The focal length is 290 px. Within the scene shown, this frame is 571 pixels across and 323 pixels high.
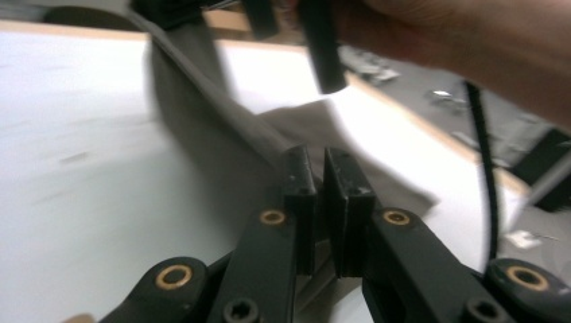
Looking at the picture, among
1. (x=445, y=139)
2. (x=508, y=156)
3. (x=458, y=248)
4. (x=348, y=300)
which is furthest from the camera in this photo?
(x=508, y=156)

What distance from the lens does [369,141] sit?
0.41 metres

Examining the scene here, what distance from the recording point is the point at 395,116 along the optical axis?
527 mm

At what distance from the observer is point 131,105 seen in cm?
29.8

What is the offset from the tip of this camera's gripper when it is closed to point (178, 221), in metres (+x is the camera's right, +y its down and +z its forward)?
(-0.086, 0.035, 0.094)

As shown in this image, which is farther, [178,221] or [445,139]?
[445,139]

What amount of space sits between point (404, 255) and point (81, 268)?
17.7 centimetres

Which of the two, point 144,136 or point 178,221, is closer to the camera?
point 178,221

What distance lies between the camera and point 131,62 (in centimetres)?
37.0

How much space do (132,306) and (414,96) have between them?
11.415 feet

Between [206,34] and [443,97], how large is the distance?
3705 mm

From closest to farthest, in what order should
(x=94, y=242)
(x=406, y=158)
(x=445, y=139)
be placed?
1. (x=94, y=242)
2. (x=406, y=158)
3. (x=445, y=139)

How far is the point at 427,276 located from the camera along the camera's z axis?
5.5cm

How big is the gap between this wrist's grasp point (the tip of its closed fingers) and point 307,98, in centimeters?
36.1

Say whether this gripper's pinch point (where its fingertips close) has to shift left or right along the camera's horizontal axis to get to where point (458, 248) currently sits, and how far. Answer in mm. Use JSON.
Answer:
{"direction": "right", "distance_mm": 160}

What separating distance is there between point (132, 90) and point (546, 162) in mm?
2616

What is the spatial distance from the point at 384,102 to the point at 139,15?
1.588 ft

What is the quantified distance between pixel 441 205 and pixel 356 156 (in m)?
0.11

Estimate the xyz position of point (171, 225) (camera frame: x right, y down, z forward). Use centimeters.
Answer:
(-8.0, 4.4, 20.3)

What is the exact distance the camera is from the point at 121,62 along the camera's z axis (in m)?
0.36

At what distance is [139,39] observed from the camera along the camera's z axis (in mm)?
434

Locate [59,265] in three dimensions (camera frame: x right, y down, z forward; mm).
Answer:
(-125, 57, 160)

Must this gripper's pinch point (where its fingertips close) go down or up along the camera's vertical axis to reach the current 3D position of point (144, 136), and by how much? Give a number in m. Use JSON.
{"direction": "up", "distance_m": 0.031}

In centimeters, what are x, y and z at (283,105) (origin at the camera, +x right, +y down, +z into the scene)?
(-0.4, -7.9, 41.2)

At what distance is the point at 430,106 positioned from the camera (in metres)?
3.04

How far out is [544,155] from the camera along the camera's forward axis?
2.05 meters
